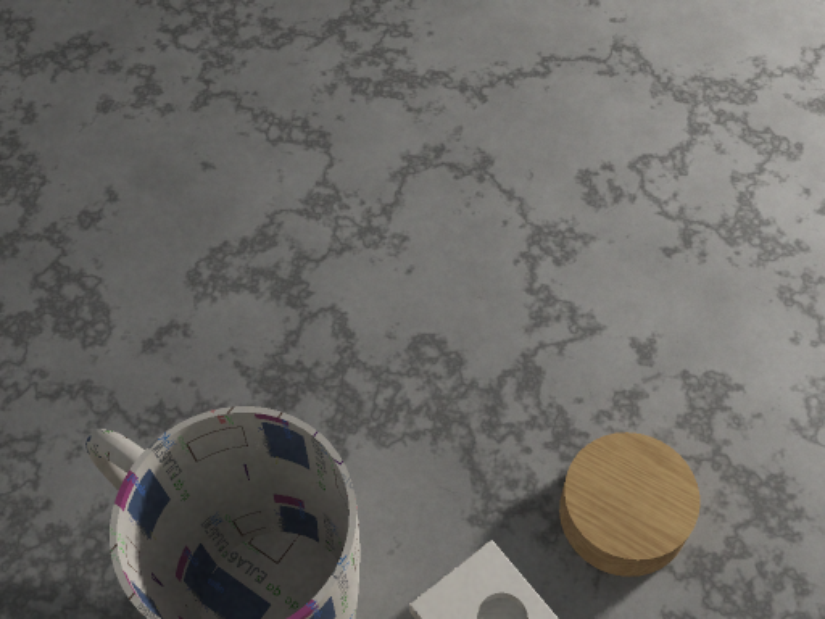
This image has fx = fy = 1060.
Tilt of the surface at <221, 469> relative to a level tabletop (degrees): 86°
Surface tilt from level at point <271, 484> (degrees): 85°
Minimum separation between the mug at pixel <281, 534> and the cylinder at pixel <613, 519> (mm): 89 millimetres
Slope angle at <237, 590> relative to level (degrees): 0°
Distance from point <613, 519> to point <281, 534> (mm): 139 millimetres
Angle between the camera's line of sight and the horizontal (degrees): 59°
